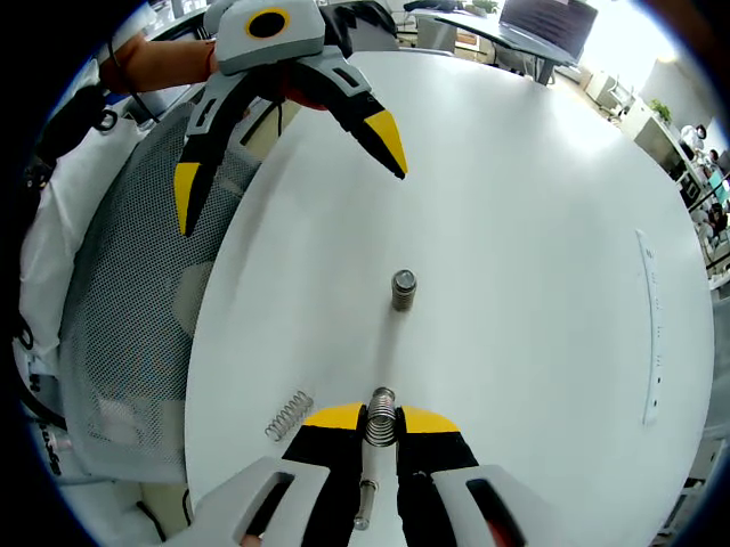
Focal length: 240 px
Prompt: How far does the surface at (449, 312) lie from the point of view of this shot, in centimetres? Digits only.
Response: 19.2

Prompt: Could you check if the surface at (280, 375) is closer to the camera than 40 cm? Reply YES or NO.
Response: YES

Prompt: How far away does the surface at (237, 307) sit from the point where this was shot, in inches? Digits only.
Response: 8.0

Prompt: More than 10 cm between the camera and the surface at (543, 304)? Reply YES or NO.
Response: YES

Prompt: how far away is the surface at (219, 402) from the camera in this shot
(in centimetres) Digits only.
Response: 17.8

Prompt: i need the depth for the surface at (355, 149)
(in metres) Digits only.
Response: 0.251

